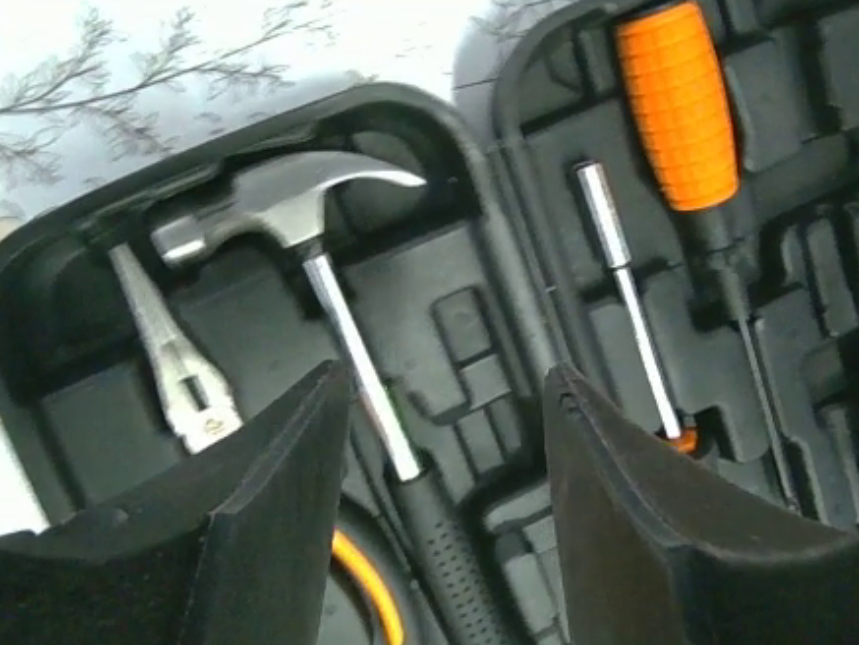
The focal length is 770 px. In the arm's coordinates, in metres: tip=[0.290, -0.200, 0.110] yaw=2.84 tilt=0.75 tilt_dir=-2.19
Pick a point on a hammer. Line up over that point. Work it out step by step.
Hammer: pixel (346, 329)
Where the gripper would land: (375, 305)
Gap right in the image ≈ -0.008 m
Gap up in the image ≈ -0.007 m
Image right, in the arm's axes = (cos(yaw), sin(yaw)) = (cos(2.84), sin(2.84)) = (-0.955, 0.297)
Image up, in the arm's axes = (-sin(yaw), cos(yaw)) = (-0.297, -0.955)
Move = gap right · image right + gap up · image up = -0.008 · (-0.955, 0.297) + (-0.007) · (-0.297, -0.955) = (0.010, 0.004) m
Target = tip + move = (0.290, -0.200) + (0.010, 0.004) = (0.300, -0.196) m
Distance to move = √(0.010² + 0.004²) = 0.011 m
Already lined up (within 0.02 m)? 0.011 < 0.02, so yes
